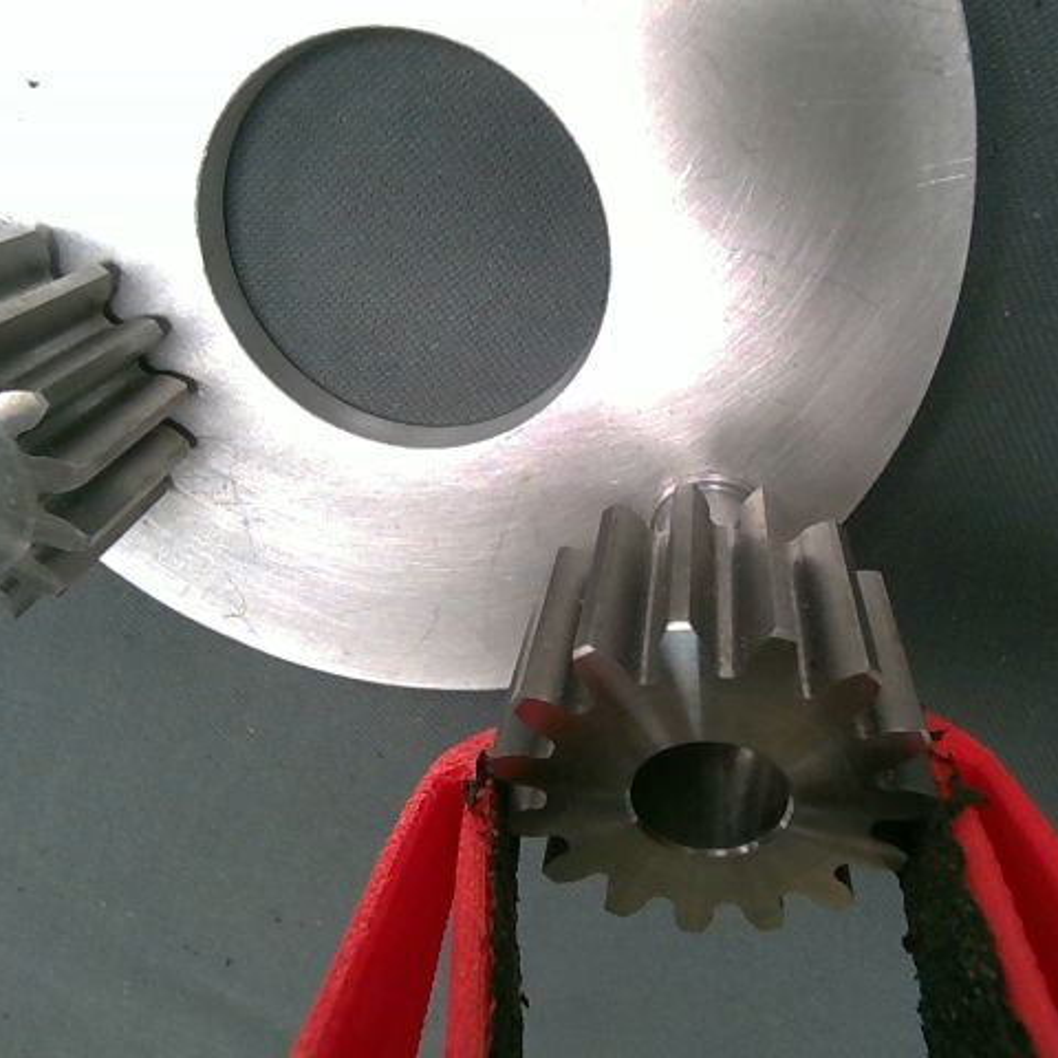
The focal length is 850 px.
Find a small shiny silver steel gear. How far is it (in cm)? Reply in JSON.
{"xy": [47, 441], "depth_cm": 8.9}
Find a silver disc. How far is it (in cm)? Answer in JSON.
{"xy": [776, 144], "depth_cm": 9.6}
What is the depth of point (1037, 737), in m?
0.148
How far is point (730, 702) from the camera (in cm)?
7.4
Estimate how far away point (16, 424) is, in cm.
8.4
